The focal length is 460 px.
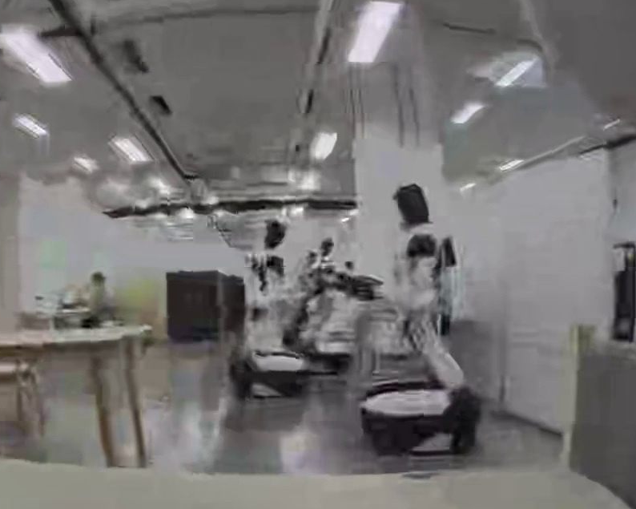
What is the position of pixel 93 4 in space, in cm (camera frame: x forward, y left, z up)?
(299.5, 160.1, 206.3)

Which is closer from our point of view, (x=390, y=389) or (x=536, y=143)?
(x=390, y=389)

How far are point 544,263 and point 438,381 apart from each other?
111.7 centimetres

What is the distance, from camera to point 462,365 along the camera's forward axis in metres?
3.714

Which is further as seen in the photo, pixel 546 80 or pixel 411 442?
pixel 546 80

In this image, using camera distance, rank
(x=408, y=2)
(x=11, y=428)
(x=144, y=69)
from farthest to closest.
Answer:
(x=144, y=69)
(x=408, y=2)
(x=11, y=428)

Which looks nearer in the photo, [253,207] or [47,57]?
[47,57]

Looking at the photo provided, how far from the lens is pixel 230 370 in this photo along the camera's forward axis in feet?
12.197

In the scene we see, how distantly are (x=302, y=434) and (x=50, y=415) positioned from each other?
2158 mm

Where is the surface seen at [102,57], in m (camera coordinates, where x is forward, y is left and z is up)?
(4.462, 2.227, 2.314)

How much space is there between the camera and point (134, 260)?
802.6cm

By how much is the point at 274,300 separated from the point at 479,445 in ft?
6.693

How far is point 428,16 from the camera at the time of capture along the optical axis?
6279 mm

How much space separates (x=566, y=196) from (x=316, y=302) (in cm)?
313.5

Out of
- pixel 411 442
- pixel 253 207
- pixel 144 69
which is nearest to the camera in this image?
pixel 411 442

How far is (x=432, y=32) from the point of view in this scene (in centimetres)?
667.2

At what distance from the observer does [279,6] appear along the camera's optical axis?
19.763ft

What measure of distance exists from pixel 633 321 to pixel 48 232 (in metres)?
8.342

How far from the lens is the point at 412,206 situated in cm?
265.4

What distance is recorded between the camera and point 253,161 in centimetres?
884.4

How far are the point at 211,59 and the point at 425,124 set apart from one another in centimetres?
366.9

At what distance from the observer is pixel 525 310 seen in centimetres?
301.1

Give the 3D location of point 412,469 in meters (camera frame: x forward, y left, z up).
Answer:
(2.138, -0.517, -1.072)
